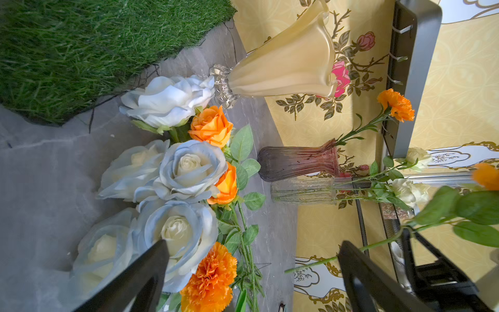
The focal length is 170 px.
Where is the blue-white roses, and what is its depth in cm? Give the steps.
Location: (186, 170)
Edge pixels: (181, 200), (182, 143)
Size in the image = √((182 − 181)² + (200 − 143)²) = 57 px
Actual size ≈ 5.8 cm
Distance from the camera = focal length × actual size ÷ size in the image = 170 × 5.8 ÷ 57 = 17.3 cm
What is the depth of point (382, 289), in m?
0.064
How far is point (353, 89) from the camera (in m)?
0.591
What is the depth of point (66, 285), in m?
0.145
